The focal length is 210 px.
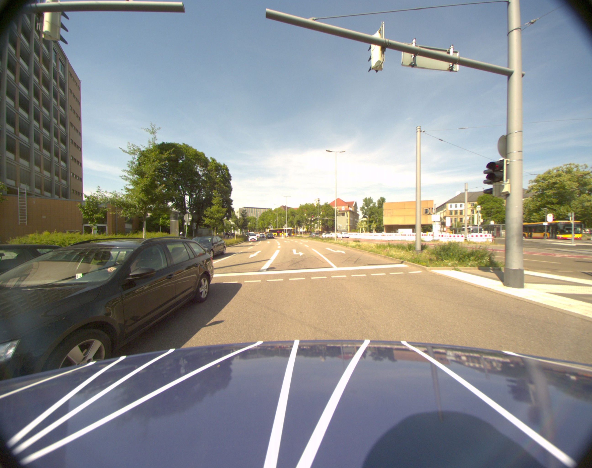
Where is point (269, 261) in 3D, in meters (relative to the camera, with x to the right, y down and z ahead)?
(-1.57, 1.42, 11.83)

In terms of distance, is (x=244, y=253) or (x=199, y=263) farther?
(x=244, y=253)

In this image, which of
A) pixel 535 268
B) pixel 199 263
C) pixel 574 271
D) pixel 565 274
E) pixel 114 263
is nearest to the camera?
pixel 114 263

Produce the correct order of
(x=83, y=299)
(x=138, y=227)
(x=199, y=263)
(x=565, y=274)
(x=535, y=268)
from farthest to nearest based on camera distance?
(x=138, y=227)
(x=535, y=268)
(x=565, y=274)
(x=199, y=263)
(x=83, y=299)

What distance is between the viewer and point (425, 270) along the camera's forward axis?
7428 mm

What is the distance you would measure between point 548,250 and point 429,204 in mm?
26161

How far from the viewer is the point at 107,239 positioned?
63.5 ft

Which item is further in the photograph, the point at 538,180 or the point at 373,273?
the point at 538,180

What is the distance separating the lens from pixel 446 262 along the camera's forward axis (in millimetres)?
8632

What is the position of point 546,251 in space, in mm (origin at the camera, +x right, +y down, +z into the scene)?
(18571, 1138, 15492)

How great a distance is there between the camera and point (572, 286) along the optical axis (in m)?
5.94

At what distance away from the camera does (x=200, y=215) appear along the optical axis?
41148 mm

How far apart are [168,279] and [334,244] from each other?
20574 mm

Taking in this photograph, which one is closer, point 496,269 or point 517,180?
point 517,180

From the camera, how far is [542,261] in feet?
34.4

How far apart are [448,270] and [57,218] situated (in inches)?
1369

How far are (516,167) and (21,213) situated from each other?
36.4 m

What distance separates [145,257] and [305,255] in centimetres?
1155

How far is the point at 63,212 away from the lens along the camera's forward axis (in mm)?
22554

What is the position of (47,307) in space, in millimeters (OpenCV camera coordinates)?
(-2573, 733, 2145)

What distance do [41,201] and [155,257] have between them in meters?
30.6

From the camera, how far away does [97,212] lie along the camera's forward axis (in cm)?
2005

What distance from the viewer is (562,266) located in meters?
9.30
